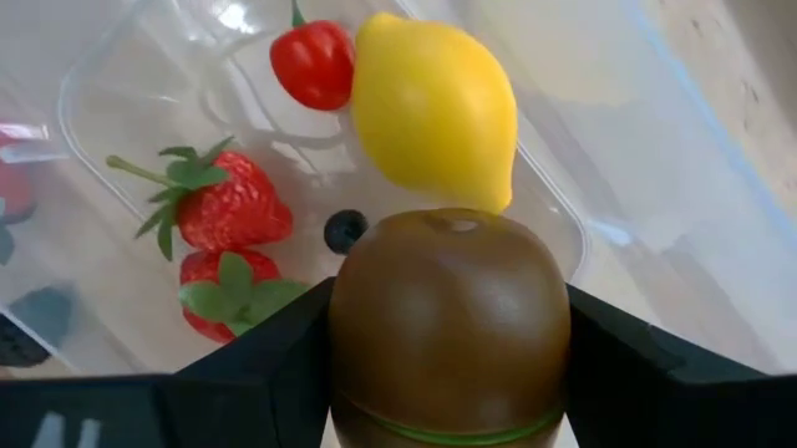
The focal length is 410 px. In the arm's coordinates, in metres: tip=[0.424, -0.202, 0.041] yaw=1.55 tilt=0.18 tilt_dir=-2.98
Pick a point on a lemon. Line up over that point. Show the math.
Lemon: at (432, 98)
Where the gripper would land: (443, 294)
Error right in the image ~ -0.003 m
Error up in the image ~ 0.052 m
Image right, in the arm's axes = (cos(yaw), sin(yaw)) = (cos(1.55), sin(1.55)) = (0.021, 1.000)
Image up, in the arm's axes = (-sin(yaw), cos(yaw)) = (-1.000, 0.021)
Move = error right * image right + error up * image up = -0.003 * (0.021, 1.000) + 0.052 * (-1.000, 0.021) = (-0.052, -0.002) m
Goal = tip + move = (0.424, -0.202) + (-0.052, -0.002) = (0.372, -0.204) m
Length of the move = sqrt((-0.052)**2 + (-0.002)**2) = 0.052 m
Lined up to begin with (within 0.02 m)? 0.052 >= 0.02, so no
